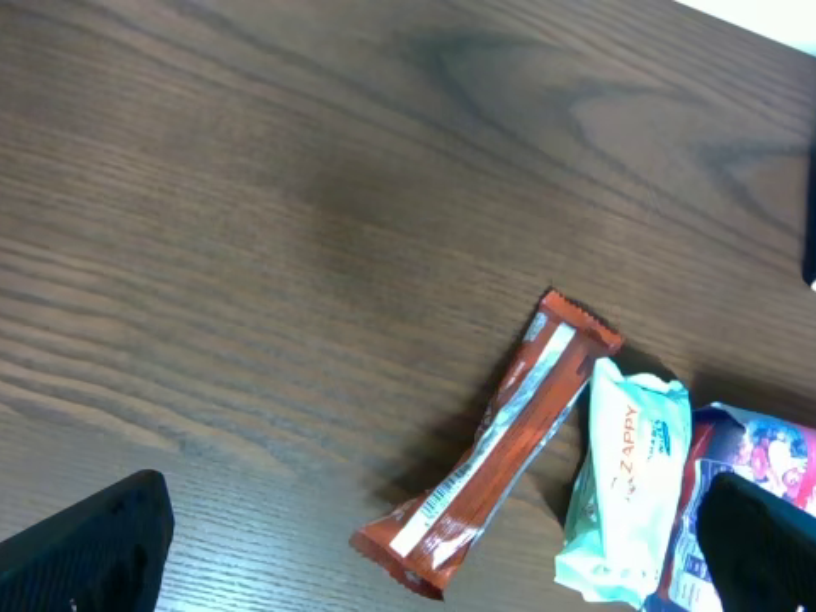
Input: When the packet at (621,515) is dragged toward the photo's centre, which side of it trails, right or left?
Output: right
Input: Name the side of the orange snack bar where the packet at (621,515) isn't, right or left.
Output: left
